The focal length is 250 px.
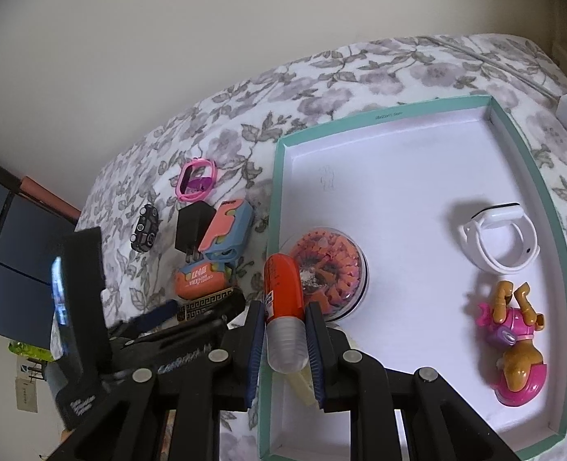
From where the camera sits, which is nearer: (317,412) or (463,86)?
(317,412)

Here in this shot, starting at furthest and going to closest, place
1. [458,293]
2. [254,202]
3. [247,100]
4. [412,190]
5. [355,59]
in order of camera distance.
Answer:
[247,100] → [355,59] → [254,202] → [412,190] → [458,293]

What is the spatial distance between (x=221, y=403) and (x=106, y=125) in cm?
84.4

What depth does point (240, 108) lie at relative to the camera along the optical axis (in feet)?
1.25

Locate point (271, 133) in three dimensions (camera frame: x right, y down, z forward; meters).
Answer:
(-0.015, -0.125, 0.308)

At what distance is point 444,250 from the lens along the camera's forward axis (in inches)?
6.30

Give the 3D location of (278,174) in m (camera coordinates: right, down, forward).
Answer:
(-0.005, -0.053, 0.235)

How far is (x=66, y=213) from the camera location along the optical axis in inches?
48.53

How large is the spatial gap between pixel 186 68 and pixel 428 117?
18.47 inches

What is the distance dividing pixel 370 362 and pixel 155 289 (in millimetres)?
307

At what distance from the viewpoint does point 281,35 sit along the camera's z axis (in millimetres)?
343

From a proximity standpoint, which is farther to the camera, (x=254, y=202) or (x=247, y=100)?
(x=247, y=100)

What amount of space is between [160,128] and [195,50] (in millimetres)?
240

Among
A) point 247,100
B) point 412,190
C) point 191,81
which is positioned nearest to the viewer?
point 412,190

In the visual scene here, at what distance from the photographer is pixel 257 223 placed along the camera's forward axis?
10.23 inches

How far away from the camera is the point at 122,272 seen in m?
0.36

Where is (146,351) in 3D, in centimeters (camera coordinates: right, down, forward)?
(-7.8, 6.8, 11.5)

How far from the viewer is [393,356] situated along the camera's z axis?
0.486ft

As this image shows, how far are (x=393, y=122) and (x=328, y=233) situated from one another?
13.5 centimetres

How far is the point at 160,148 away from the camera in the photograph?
48.6 centimetres

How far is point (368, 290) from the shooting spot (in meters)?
0.18

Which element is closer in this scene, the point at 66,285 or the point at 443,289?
the point at 66,285

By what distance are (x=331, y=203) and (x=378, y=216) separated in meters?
0.05
